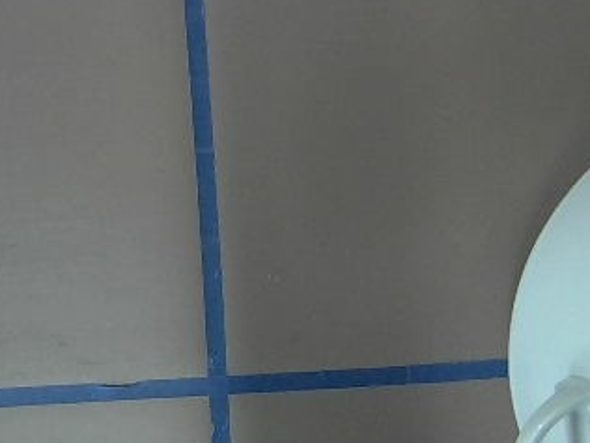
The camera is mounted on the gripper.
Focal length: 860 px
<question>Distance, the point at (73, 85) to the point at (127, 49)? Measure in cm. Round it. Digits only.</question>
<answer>3</answer>
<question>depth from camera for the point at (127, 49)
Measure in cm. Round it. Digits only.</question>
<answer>43</answer>
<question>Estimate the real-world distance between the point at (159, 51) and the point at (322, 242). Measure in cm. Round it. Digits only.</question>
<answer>13</answer>
